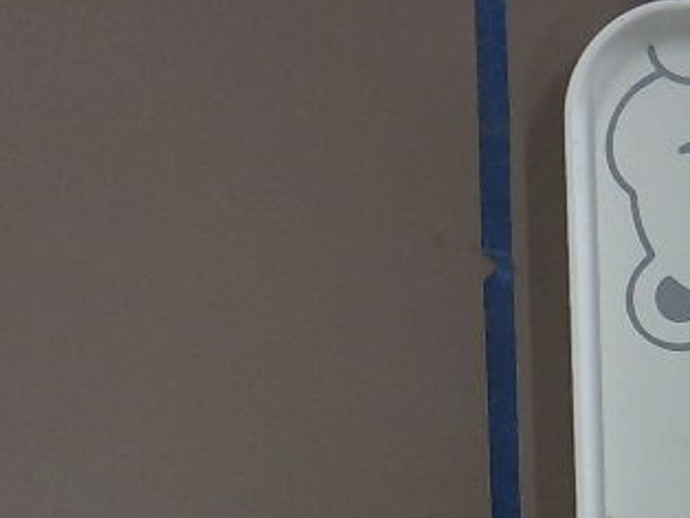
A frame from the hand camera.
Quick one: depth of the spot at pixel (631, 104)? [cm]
33.4 cm
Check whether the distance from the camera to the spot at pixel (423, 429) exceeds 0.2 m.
yes
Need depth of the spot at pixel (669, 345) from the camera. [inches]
13.2 in
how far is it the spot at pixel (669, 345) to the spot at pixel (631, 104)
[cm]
8.0 cm
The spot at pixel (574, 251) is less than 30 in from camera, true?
yes
